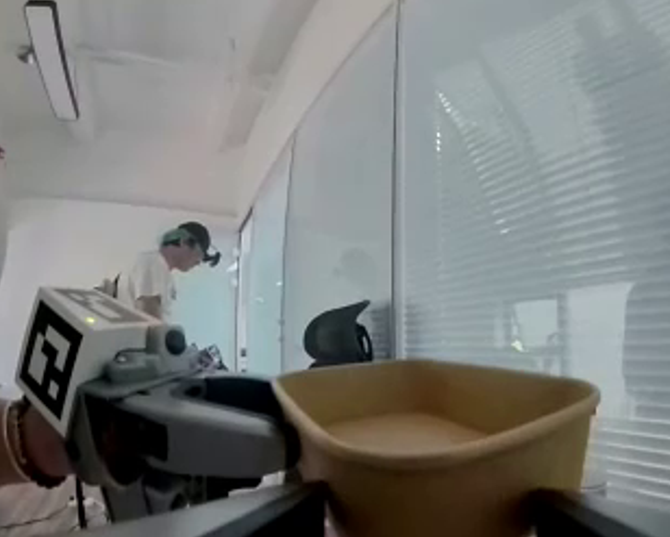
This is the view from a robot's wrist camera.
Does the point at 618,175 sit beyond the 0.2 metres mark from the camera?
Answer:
Yes
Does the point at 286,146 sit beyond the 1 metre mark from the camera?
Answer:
Yes
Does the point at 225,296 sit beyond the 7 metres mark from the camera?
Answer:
No
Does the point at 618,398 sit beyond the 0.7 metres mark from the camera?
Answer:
No
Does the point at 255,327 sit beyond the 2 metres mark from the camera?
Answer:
Yes
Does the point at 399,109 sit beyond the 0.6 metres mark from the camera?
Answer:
Yes
